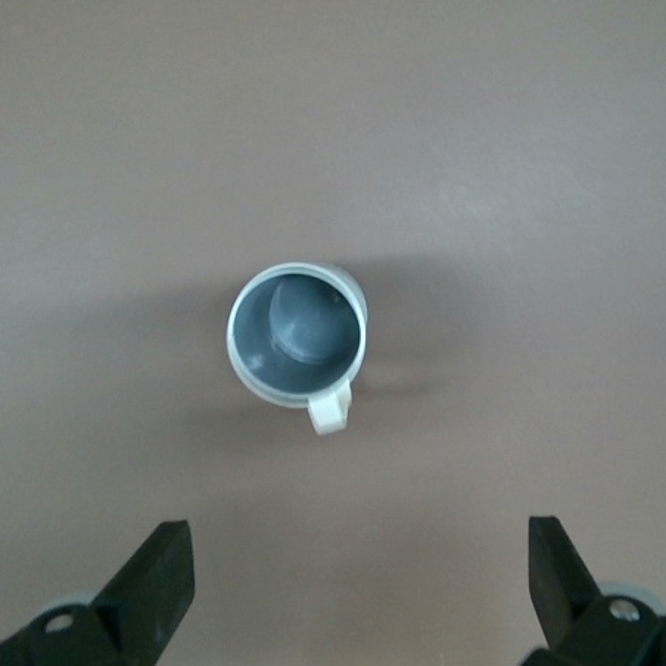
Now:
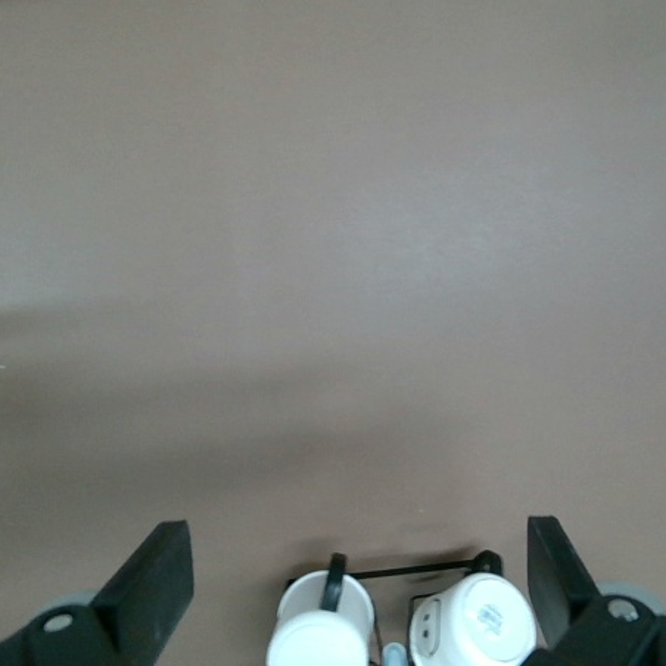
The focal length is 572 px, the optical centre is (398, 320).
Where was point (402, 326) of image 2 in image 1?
[405, 421]
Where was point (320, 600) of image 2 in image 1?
out of view
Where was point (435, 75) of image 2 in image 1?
[446, 57]
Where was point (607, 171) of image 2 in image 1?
out of view
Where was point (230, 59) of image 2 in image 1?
[145, 46]
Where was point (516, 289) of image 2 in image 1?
[567, 367]
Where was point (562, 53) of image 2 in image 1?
[639, 14]
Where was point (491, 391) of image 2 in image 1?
[530, 506]
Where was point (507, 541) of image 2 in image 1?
out of view
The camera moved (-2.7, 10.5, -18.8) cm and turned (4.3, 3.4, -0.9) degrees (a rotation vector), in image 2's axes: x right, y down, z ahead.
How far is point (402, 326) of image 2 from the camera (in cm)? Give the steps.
In image 1: (405, 421)
Lens distortion: small
Without the rotation = (405, 421) rotated by (-4.3, -3.4, 0.9) degrees = (369, 466)
Shift in y = 466 - 326 = 140 px
Pixels from centre = 466 - 320 = 146 px
Depth = (focal length * move down - pixels from centre * move ahead) / shift = (572 * 10.5 - 146 * (-18.8)) / 140 = (6006 - (-2744.8)) / 140 = 8750.8 / 140 = 62.5 cm
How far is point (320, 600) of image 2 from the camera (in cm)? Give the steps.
In image 1: out of view, so can't triangulate
Depth: about 51.8 cm
